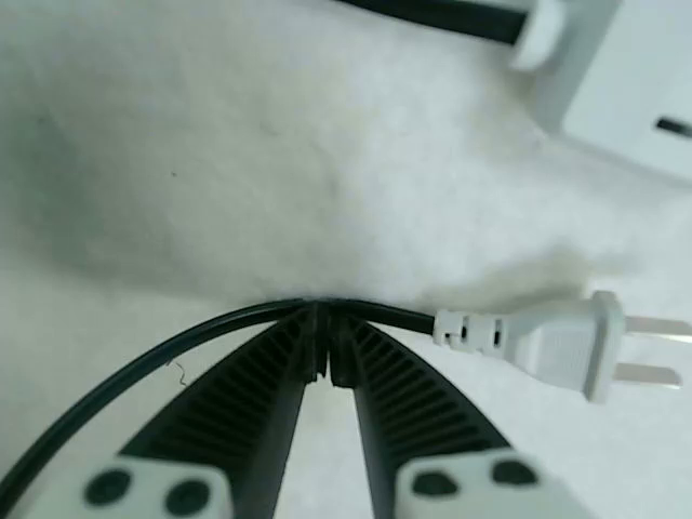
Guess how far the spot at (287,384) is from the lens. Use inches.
4.1 in

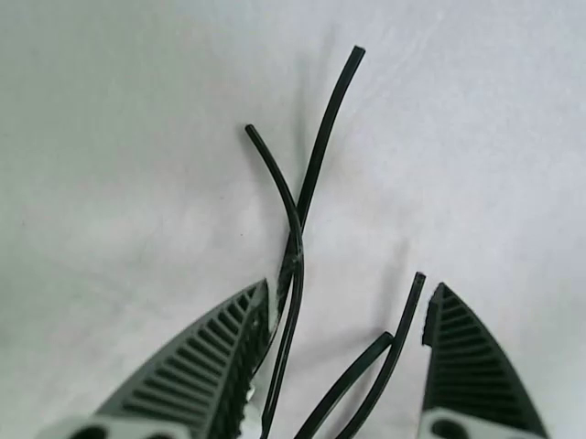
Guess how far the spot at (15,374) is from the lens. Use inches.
6.1 in

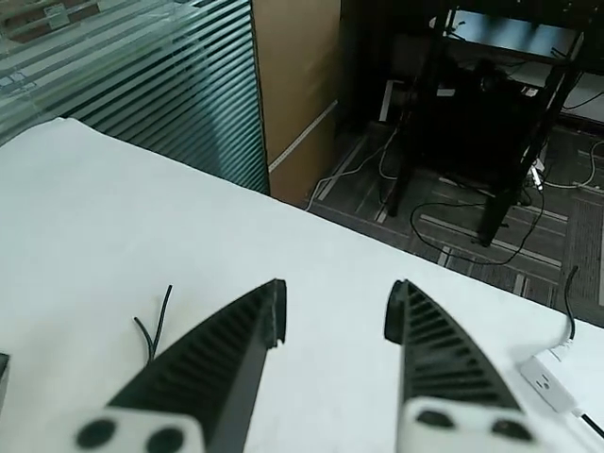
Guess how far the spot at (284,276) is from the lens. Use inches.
18.4 in

